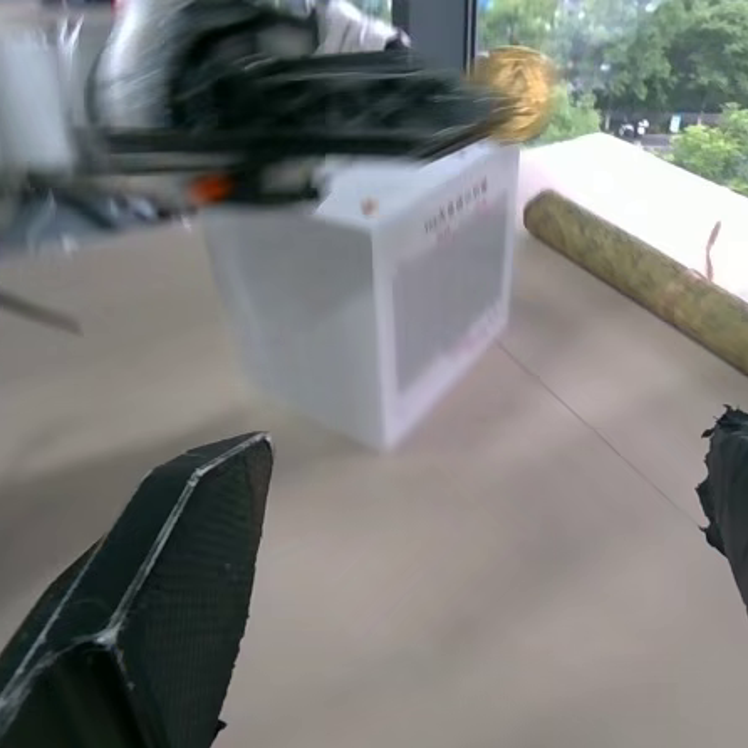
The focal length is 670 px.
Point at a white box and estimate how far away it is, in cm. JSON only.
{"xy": [383, 304], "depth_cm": 33.9}
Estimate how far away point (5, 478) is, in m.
0.384
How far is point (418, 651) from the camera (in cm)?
29.9
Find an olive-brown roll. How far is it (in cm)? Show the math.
Position in the image: (716, 317)
Edges: (711, 351), (742, 299)
Size in pixels = sqrt((742 - 711)^2 + (351 - 299)^2) = 61 px
Actual size ≈ 4.2 cm
Distance = focal length * actual size / size in pixels = 670 * 4.2 / 61 = 46.1 cm
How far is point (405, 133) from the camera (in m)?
0.177
